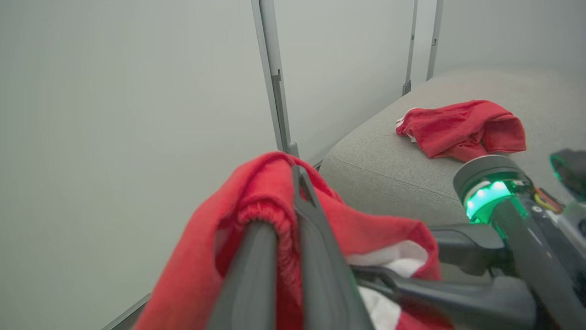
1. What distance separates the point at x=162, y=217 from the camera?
550 mm
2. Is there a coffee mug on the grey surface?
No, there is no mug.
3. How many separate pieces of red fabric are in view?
There are two separate pieces of red fabric.
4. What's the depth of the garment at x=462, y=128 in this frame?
378 mm
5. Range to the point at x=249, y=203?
77 mm
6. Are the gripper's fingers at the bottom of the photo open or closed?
The gripper is mostly closed, with fabric pinched between its fingers.
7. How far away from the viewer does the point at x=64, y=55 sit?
353 mm
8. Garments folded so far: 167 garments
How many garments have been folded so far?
167 garments
